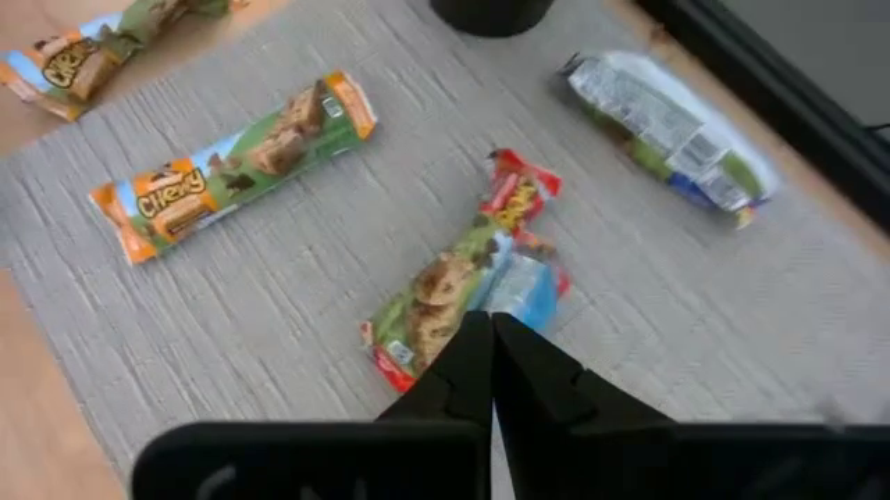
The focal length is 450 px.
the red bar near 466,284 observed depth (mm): 202
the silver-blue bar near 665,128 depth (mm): 235
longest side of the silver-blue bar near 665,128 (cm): 12.6
